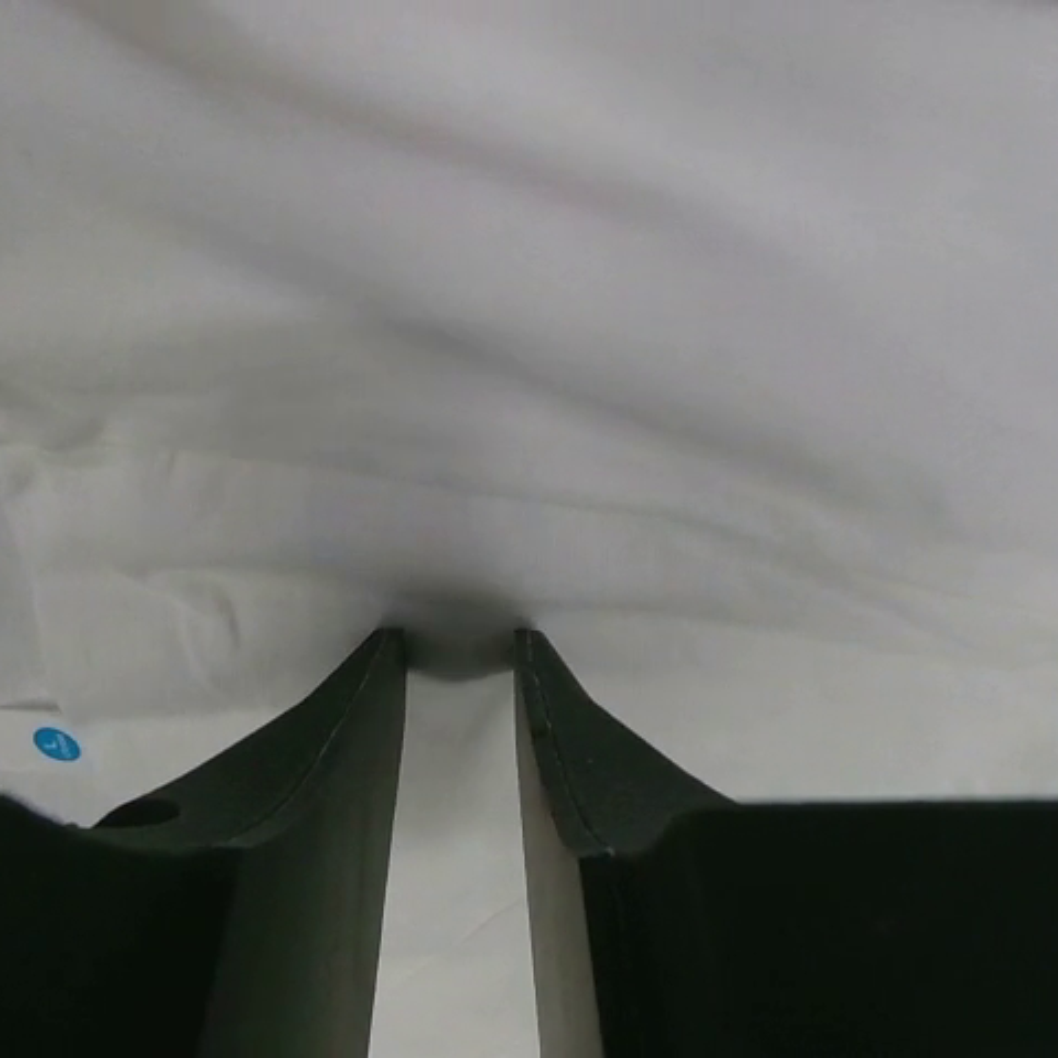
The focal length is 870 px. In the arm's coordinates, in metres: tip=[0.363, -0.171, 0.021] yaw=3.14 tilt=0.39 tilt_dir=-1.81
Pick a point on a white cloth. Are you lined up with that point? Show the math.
White cloth: at (730, 342)
Spot straight below the gripper: (455, 641)
Offset right in the picture ≈ 0.042 m
Offset up in the picture ≈ 0.052 m
Picture right, in the arm's axes = (cos(yaw), sin(yaw)) = (cos(3.14), sin(3.14)) = (-1.000, 0.002)
Picture up, in the arm's axes = (-sin(yaw), cos(yaw)) = (-0.002, -1.000)
Move = offset right × picture right + offset up × picture up = 0.042 × (-1.000, 0.002) + 0.052 × (-0.002, -1.000) = (-0.042, -0.052) m
Goal = tip + move = (0.363, -0.171) + (-0.042, -0.052) = (0.321, -0.223) m
Length of the move = √((-0.042)² + (-0.052)²) = 0.067 m
Lined up (within 0.02 m)? 0.067 ≥ 0.02, so no
